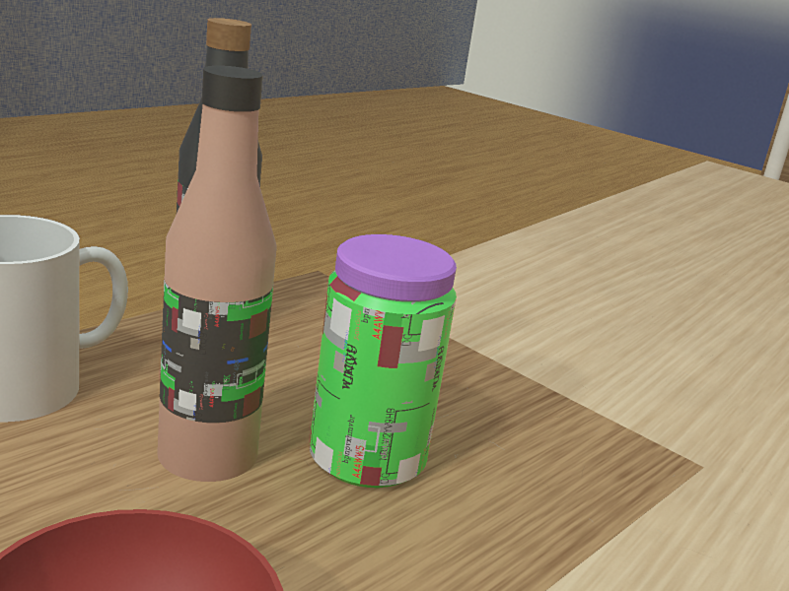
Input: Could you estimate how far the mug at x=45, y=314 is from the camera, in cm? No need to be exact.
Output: 54
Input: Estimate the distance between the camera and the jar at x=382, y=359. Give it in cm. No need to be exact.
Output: 50
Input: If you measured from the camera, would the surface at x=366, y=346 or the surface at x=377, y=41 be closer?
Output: surface at x=366, y=346
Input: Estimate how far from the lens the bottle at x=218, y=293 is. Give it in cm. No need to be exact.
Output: 48
